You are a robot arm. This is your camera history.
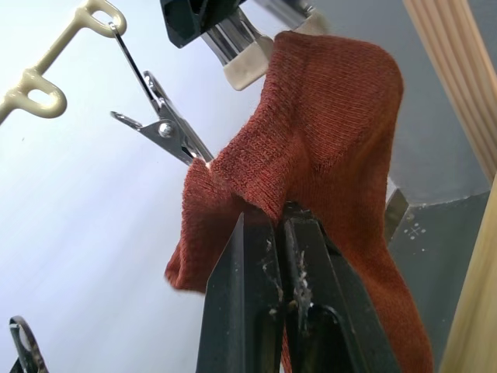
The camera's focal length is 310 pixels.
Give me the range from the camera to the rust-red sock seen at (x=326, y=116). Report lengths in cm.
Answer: ~10.3 cm
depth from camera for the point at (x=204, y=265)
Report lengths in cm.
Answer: ~9.3 cm
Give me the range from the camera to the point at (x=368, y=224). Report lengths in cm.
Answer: ~12.7 cm
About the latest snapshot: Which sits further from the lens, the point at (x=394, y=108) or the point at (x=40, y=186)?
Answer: the point at (x=40, y=186)
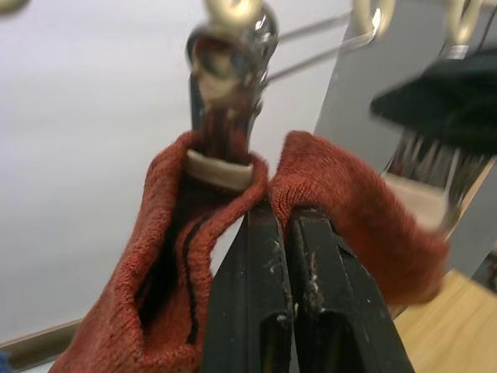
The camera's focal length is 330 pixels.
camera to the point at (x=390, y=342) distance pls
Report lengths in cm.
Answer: ~5.6 cm
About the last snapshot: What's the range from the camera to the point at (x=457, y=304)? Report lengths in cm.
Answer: ~37.4 cm
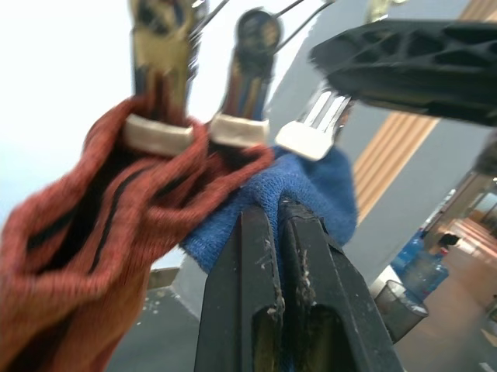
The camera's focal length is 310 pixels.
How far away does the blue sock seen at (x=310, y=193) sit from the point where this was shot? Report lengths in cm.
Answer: ~10.9 cm
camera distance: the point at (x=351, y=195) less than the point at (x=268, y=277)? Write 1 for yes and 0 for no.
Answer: 0
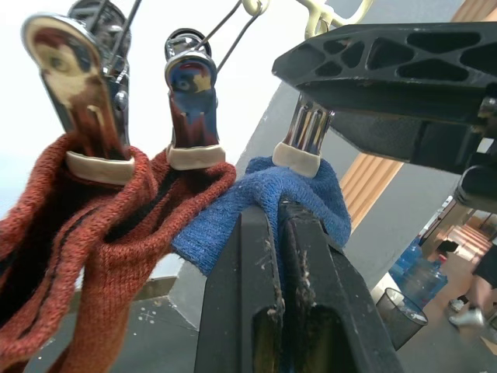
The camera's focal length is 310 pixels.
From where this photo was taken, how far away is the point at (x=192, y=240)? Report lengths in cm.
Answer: ~9.2 cm
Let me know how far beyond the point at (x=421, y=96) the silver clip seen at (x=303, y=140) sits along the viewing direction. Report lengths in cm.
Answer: ~5.4 cm
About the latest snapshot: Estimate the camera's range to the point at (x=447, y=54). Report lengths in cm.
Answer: ~7.1 cm
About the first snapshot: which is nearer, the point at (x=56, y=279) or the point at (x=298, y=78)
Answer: the point at (x=298, y=78)
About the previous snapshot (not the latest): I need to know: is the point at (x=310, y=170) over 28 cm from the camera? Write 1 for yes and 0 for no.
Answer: 0
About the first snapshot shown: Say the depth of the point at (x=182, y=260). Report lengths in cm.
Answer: ~9.4 cm
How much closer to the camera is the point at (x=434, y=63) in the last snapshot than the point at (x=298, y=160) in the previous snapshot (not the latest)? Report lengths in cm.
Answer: 5.0 cm
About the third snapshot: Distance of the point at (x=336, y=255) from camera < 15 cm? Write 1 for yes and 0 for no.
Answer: 1
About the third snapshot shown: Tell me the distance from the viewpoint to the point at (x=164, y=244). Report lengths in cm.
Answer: ~8.9 cm
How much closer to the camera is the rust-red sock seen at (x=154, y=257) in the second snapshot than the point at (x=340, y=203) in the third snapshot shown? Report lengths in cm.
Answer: 4.4 cm
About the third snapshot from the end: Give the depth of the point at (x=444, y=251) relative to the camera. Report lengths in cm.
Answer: ~10.9 cm
